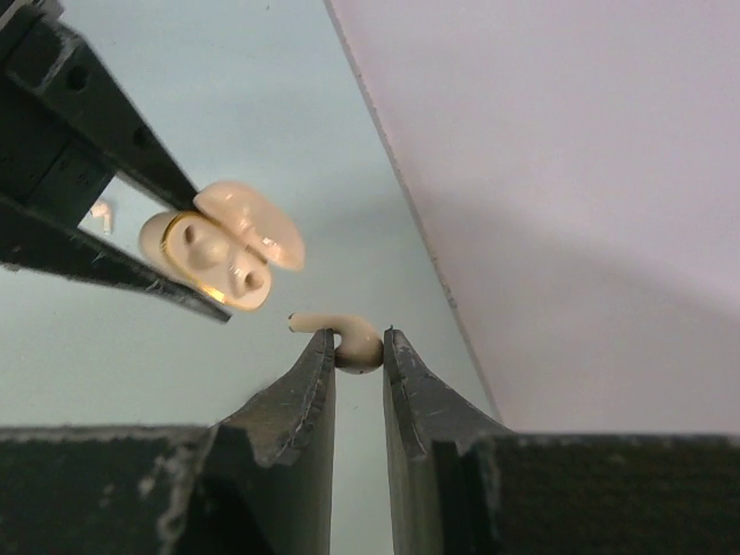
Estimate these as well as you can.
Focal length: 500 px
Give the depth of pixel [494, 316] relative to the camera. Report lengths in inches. approx. 29.8 in
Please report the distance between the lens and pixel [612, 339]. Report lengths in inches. approx. 25.5 in
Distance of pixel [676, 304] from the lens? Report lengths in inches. approx. 23.0 in
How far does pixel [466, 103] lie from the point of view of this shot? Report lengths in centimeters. approx. 67.5 cm
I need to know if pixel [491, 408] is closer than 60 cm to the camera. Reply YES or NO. NO
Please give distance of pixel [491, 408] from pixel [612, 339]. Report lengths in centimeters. approx. 23.0 cm
